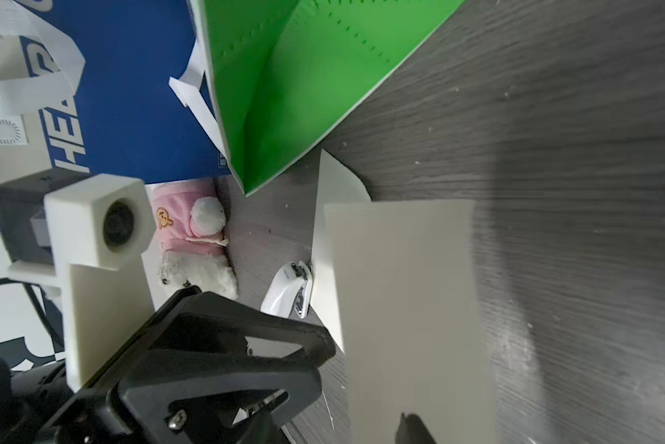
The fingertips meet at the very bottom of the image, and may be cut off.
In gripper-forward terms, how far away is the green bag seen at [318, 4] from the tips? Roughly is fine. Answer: approx. 12 cm
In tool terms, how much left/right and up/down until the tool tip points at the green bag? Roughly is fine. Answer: 1 cm left, 10 cm up
